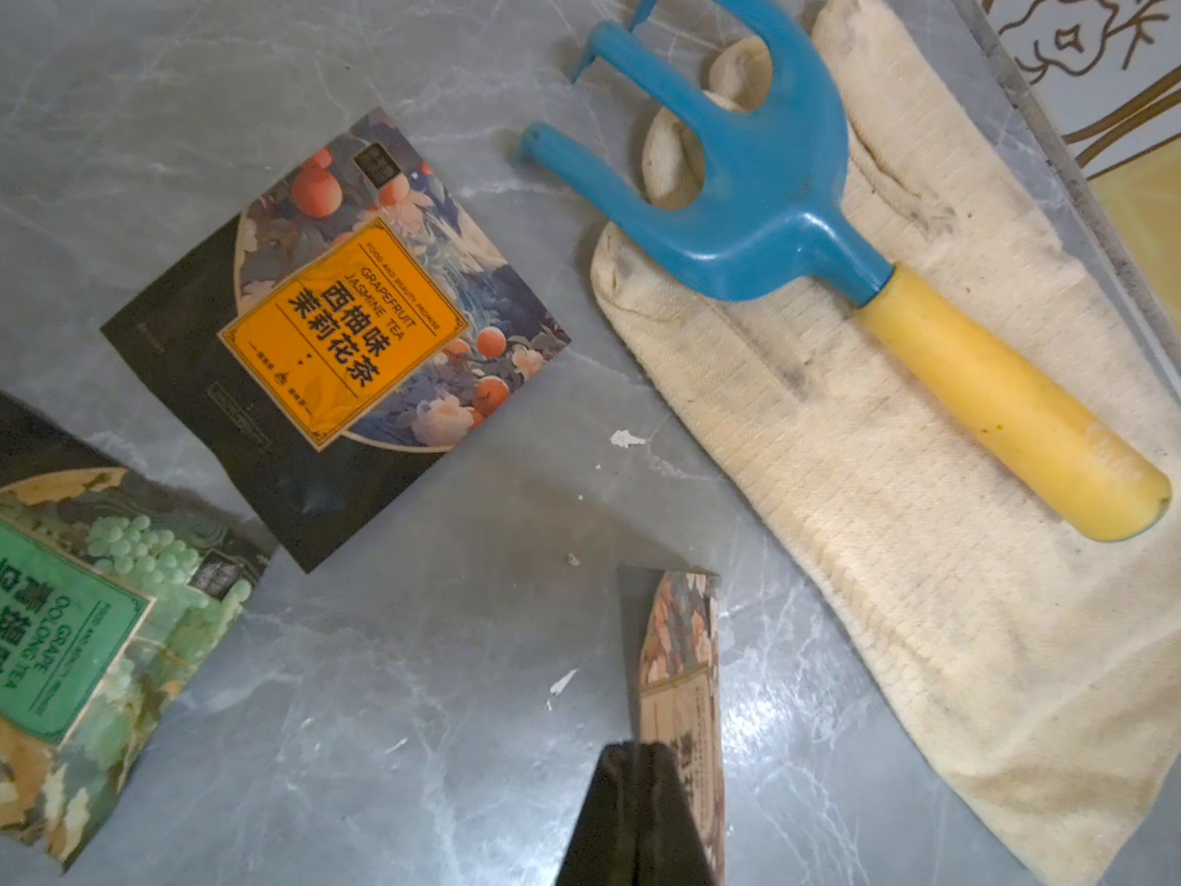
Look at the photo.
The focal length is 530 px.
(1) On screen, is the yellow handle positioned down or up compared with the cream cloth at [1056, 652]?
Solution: up
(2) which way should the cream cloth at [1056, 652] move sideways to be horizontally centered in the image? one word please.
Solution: left
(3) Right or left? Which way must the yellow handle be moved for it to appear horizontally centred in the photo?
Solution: left
